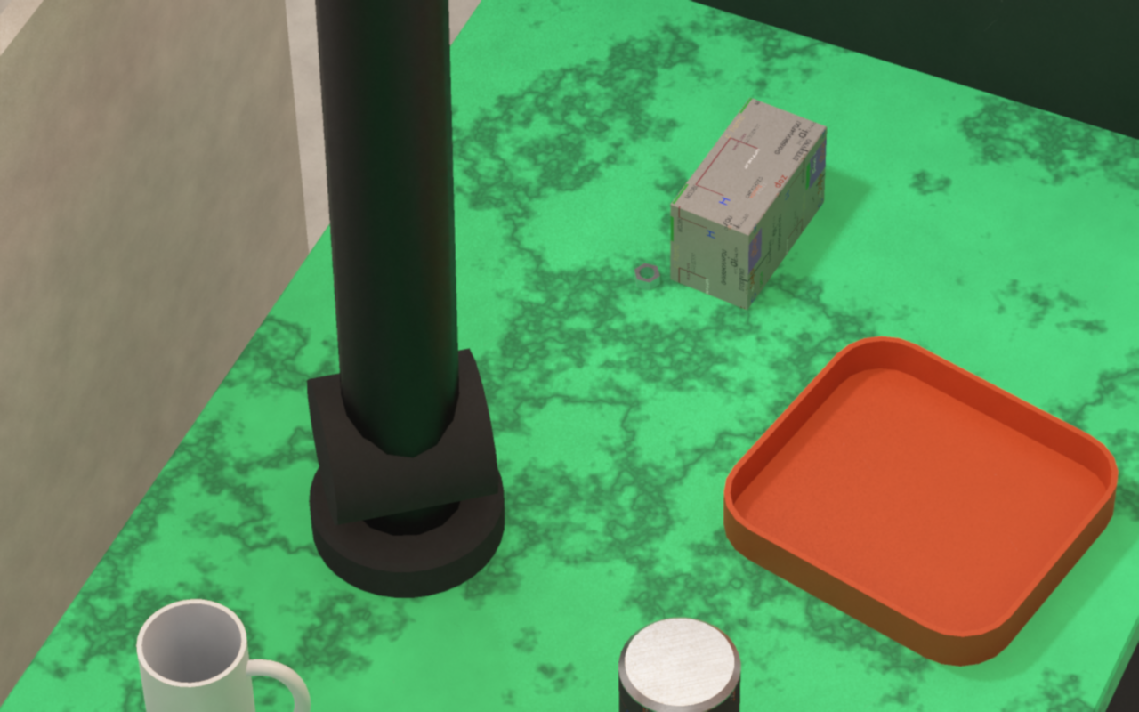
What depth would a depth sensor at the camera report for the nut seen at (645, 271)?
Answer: roughly 2.92 meters
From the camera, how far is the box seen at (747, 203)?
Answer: roughly 2.87 meters
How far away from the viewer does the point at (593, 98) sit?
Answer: roughly 3.04 meters
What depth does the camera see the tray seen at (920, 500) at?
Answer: roughly 2.79 meters
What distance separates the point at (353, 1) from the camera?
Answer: roughly 2.32 meters
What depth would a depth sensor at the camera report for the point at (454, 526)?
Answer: roughly 2.74 meters
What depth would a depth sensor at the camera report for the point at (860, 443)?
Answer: roughly 2.82 meters
